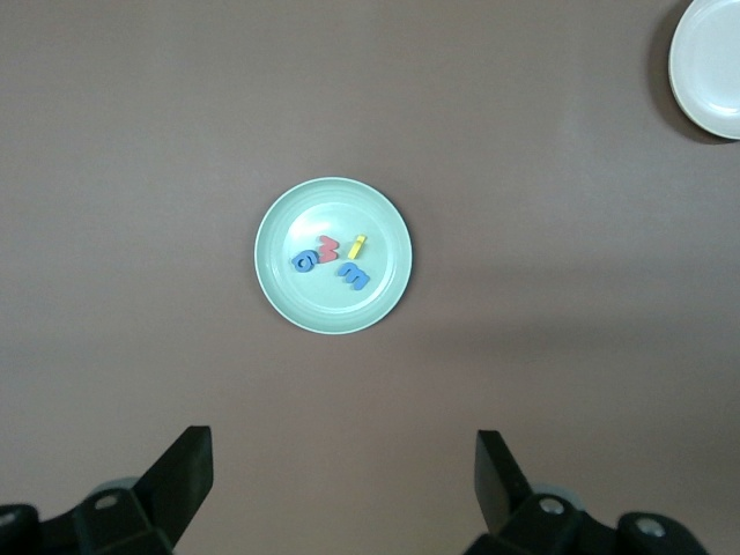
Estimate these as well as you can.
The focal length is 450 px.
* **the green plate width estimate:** 19.9 centimeters
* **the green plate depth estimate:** 59.3 centimeters
